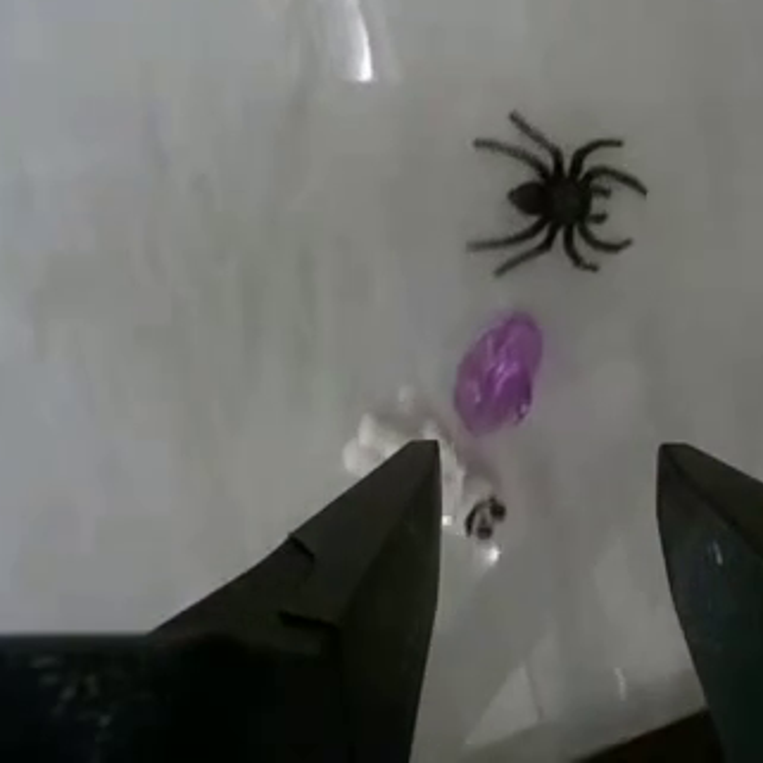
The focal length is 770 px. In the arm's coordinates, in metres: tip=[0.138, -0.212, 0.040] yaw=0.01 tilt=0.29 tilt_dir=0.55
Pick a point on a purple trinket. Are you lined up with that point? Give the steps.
Purple trinket: at (500, 367)
Spot straight below the gripper: (481, 398)
Gap right in the picture ≈ 0.004 m
Gap up in the picture ≈ 0.006 m
Picture right, in the arm's axes = (cos(yaw), sin(yaw)) = (cos(0.01), sin(0.01)) = (1.000, 0.010)
Picture up, in the arm's axes = (-sin(yaw), cos(yaw)) = (-0.010, 1.000)
Move = gap right · picture right + gap up · picture up = 0.004 · (1.000, 0.010) + 0.006 · (-0.010, 1.000) = (0.004, 0.006) m
New position = tip + move = (0.138, -0.212) + (0.004, 0.006) = (0.142, -0.206) m
Distance to move = √(0.004² + 0.006²) = 0.007 m
Lined up (within 0.02 m)? 0.007 < 0.02, so yes
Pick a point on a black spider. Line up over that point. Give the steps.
Black spider: at (552, 196)
Spot straight below the gripper: (481, 398)
Gap right in the picture ≈ 0.014 m
Gap up in the picture ≈ 0.039 m
Picture right, in the arm's axes = (cos(yaw), sin(yaw)) = (cos(0.01), sin(0.01)) = (1.000, 0.010)
Picture up, in the arm's axes = (-sin(yaw), cos(yaw)) = (-0.010, 1.000)
Move = gap right · picture right + gap up · picture up = 0.014 · (1.000, 0.010) + 0.039 · (-0.010, 1.000) = (0.014, 0.039) m
New position = tip + move = (0.138, -0.212) + (0.014, 0.039) = (0.152, -0.173) m
Distance to move = √(0.014² + 0.039²) = 0.041 m
Lined up before moving (within 0.02 m)? 0.041 ≥ 0.02, so no
